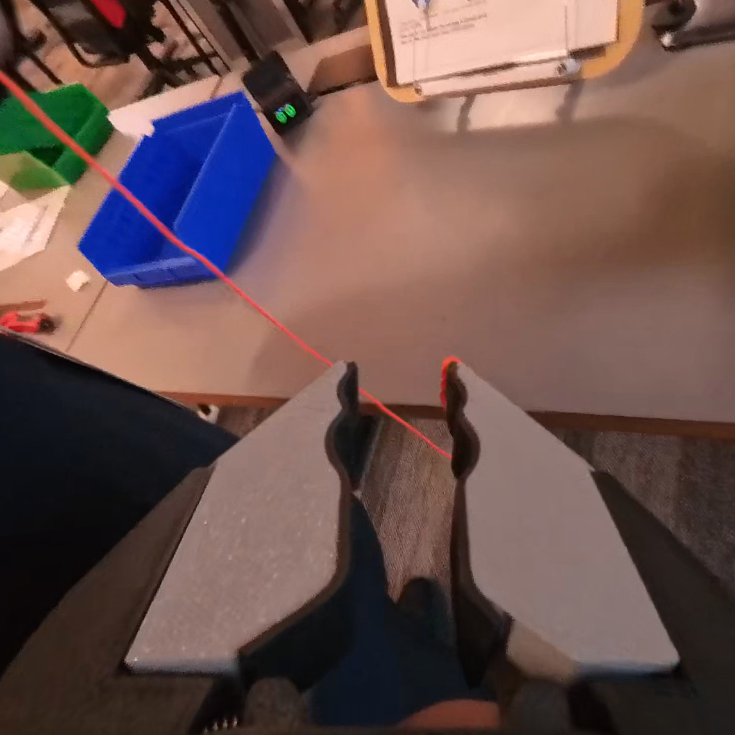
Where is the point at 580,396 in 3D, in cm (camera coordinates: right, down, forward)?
(18.9, 2.8, 44.4)

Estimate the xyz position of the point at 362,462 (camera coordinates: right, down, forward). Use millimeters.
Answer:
(-11, 275, 1435)

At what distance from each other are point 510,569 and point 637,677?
0.80 inches

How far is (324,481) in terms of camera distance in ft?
0.300

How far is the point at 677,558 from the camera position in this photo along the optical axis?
7.2cm

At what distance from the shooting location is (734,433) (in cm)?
38.9

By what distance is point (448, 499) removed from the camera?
126.3cm

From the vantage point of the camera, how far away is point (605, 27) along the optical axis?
0.580 m

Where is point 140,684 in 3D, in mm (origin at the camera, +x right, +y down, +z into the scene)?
(-27, 38, 60)

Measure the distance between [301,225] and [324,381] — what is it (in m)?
0.690

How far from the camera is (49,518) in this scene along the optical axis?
0.208 m

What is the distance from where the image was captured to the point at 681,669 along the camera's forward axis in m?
0.057

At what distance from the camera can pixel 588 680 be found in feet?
0.188

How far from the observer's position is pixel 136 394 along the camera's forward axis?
301mm

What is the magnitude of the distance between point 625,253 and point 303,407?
1.601 feet
